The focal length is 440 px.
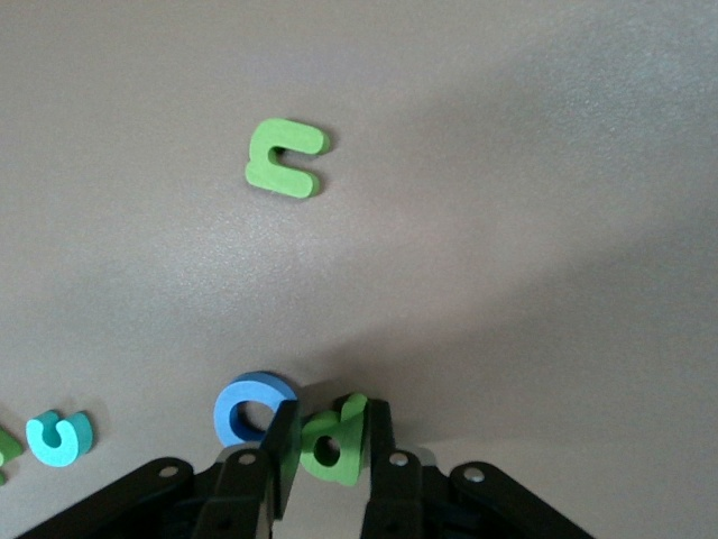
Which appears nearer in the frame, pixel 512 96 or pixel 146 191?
pixel 512 96

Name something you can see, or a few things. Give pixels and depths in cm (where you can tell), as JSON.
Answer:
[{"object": "blue ring-shaped letter", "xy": [249, 405]}, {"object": "green letter", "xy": [333, 438], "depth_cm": 16.2}]

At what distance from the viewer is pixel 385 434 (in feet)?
0.450

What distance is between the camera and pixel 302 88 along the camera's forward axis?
0.470 ft

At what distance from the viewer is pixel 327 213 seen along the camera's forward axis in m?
0.149

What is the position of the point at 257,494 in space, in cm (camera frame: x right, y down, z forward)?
(-2.6, 5.4, 10.6)

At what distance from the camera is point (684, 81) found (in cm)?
12.5

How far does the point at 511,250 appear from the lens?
141mm

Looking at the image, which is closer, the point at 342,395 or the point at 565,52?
the point at 565,52

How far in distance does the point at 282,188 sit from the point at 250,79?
0.039 metres

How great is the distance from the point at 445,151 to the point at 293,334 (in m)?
0.083

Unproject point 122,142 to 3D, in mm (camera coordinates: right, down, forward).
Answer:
(-87, -48, 157)

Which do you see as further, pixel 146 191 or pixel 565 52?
pixel 146 191

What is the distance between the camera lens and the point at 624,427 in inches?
5.72

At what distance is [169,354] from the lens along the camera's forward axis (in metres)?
0.169

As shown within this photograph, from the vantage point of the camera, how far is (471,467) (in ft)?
0.369

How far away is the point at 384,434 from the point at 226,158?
0.107m

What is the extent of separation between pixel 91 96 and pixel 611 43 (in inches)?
6.84
